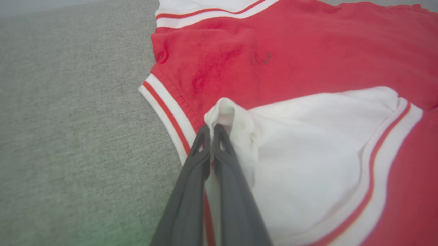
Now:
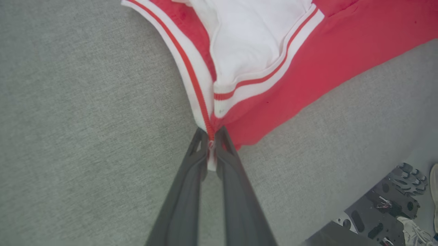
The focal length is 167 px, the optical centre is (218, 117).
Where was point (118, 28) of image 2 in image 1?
[126, 135]
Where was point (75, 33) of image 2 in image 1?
[64, 137]
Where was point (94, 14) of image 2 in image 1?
[100, 112]
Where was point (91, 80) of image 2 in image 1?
[58, 223]
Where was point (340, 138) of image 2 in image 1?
out of view
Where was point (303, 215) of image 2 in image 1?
out of view
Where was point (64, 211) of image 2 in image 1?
out of view
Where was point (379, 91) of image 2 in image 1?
out of view
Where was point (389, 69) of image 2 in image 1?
out of view
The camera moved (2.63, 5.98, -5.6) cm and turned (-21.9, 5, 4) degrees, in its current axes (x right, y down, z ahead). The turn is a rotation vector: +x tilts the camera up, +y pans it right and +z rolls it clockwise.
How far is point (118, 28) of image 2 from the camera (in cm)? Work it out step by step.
In image 1: (126, 135)
Lens distortion: small
With the camera's turn undone = (126, 135) rotated by (21.9, -5, -4) degrees = (102, 77)
Shift in y = 77 - 28 = 49 px
Pixels from centre = 77 - 117 = -40 px
Depth = (focal length × move down - pixels from centre × move ahead) / shift = (167 × 5.98 - (-40) × (-5.6)) / 49 = (998.66 - 224) / 49 = 774.66 / 49 = 15.8 cm
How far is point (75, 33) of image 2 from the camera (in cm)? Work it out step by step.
In image 1: (64, 137)
Lens distortion: too large to triangulate
Depth ≈ 14.5 cm
